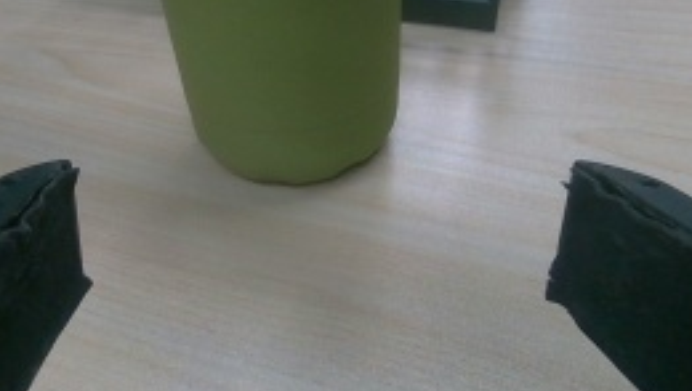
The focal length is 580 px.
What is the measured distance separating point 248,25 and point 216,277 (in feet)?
0.230

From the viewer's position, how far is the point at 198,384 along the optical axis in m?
0.138

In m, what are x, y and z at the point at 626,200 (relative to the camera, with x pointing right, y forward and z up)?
(0.038, 0.086, 0.000)

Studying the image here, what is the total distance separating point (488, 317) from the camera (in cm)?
15.4

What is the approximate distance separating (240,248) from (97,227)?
1.88 inches

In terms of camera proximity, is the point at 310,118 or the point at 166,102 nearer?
the point at 310,118

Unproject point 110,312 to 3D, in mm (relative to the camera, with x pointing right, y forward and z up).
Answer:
(-64, 152, -32)

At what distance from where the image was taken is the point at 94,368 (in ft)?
0.458

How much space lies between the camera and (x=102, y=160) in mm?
196

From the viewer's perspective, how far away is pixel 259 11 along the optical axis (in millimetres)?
144

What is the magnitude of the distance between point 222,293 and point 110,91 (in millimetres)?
119

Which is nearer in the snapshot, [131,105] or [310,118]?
[310,118]

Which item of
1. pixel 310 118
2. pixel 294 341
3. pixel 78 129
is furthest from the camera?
pixel 78 129

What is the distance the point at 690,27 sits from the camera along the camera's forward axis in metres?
0.255

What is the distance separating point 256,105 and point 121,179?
0.060m

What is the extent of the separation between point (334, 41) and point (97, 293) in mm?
96

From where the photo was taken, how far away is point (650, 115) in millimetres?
213

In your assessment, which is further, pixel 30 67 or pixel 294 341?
pixel 30 67

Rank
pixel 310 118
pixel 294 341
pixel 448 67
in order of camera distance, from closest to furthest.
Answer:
pixel 294 341 < pixel 310 118 < pixel 448 67

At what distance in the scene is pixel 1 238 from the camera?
0.065m

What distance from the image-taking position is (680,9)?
266mm

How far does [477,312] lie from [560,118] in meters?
0.090

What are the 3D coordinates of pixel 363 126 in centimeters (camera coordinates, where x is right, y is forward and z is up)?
(0.5, 17.9, 2.1)
